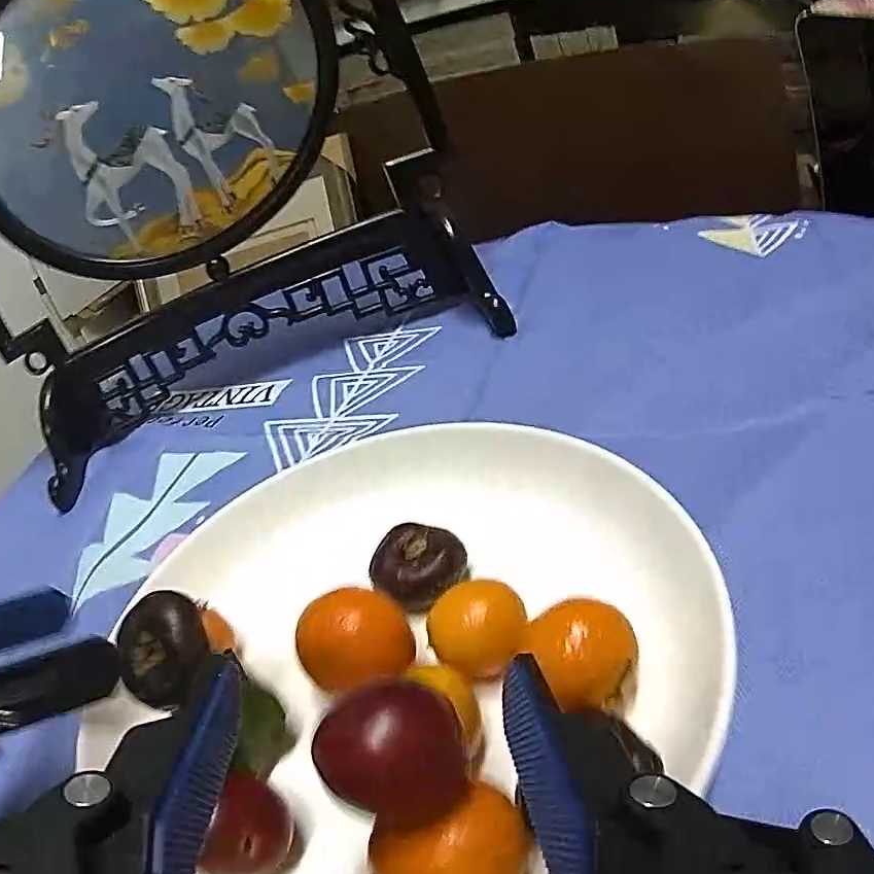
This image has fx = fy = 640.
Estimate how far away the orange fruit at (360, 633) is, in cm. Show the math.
True size ≈ 4.1 cm
Opposite edges: (298, 652), (406, 620)
Size in pixels = sqrt((406 - 298)^2 + (652 - 620)^2) = 113 px
Depth = focal length * true size / size in pixels = 640 * 4.1 / 113 = 23.2 cm
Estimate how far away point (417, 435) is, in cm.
31.6
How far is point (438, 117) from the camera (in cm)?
41.2
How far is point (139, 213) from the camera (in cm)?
42.9
